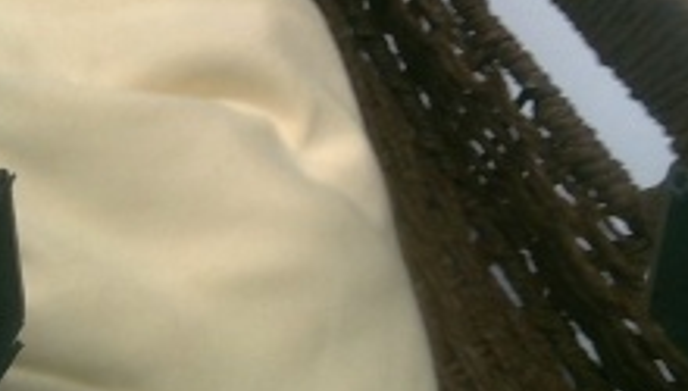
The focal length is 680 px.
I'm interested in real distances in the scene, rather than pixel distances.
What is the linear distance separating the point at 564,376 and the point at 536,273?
0.033 metres

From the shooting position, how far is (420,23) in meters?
0.229

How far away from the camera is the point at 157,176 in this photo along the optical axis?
136 millimetres

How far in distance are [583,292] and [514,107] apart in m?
0.057

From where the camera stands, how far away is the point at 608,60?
0.572 feet

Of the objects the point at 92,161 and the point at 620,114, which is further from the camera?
the point at 620,114

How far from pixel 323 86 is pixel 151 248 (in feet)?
0.221

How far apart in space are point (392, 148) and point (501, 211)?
0.146ft

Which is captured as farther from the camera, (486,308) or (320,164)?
(486,308)

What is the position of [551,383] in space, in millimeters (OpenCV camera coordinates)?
(63, 57, 220)

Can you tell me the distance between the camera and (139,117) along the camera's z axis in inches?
5.35

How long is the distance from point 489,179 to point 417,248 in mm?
33

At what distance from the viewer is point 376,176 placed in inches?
6.96

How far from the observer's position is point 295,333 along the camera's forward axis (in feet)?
0.458

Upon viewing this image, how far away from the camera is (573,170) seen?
196 millimetres

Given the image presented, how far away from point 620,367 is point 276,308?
0.119 metres

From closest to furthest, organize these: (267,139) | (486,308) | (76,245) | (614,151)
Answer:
(76,245) < (267,139) < (486,308) < (614,151)

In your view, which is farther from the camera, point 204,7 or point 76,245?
point 204,7

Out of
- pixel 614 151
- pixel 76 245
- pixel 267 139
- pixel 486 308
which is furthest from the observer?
pixel 614 151

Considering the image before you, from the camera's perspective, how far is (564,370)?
0.224m

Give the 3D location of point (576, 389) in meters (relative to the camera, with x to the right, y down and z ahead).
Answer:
(0.070, 0.059, 0.221)

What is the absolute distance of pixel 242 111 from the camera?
154mm

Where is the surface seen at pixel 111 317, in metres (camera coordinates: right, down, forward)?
(-0.044, 0.023, 0.126)
